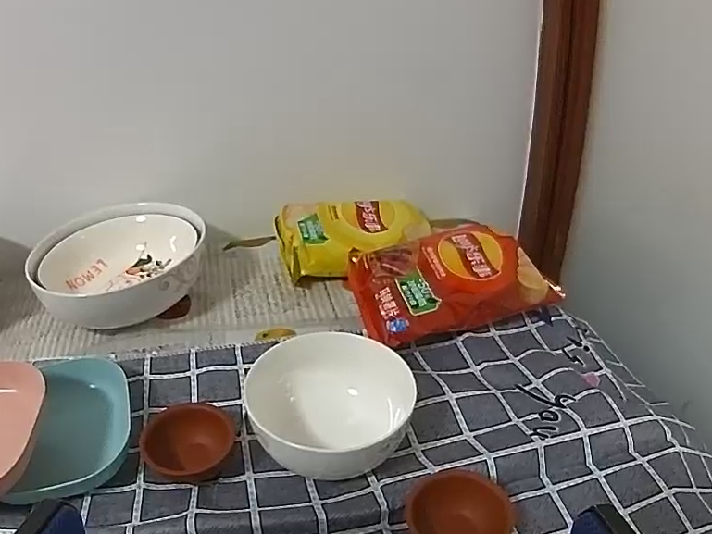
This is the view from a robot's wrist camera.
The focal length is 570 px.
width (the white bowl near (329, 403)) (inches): 4.7
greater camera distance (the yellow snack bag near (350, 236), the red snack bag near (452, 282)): yellow snack bag
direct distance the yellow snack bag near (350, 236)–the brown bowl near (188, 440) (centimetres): 28.6
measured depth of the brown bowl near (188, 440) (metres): 0.421
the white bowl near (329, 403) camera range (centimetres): 43.8
